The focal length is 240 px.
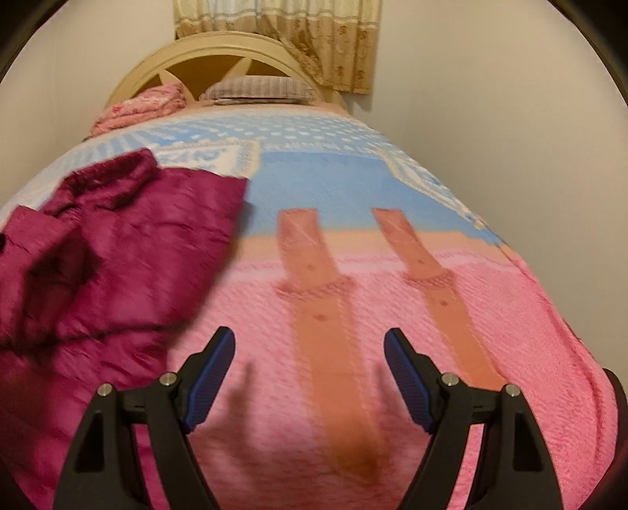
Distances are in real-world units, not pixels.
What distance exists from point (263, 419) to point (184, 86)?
71.24 inches

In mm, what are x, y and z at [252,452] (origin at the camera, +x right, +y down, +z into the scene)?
(-29, 98, 99)

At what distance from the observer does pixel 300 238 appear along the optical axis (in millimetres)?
239

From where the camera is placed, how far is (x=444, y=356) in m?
0.15

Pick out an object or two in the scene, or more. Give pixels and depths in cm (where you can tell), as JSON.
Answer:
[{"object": "folded pink patterned quilt", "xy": [145, 105], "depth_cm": 84.2}, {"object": "flat grey striped pillow", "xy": [258, 90], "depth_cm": 101.0}, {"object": "headboard", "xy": [204, 59]}, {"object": "plain cream wall", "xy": [490, 98]}, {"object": "dark magenta padded coat", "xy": [117, 243], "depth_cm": 16.6}]

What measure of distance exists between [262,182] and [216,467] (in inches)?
12.99

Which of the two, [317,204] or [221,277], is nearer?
[221,277]

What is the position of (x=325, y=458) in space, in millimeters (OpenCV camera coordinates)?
(10, 102, 99)

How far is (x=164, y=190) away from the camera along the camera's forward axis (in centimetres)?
25.7

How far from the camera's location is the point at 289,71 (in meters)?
1.16

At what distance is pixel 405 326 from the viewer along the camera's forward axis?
0.557ft

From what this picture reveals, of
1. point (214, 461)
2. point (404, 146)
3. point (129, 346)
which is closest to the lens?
point (214, 461)

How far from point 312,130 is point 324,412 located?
0.66m

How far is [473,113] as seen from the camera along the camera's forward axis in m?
0.91

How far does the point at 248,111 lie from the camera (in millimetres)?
824

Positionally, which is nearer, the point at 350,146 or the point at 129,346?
the point at 129,346

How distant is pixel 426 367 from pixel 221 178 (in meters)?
0.25

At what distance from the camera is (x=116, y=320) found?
11.8cm
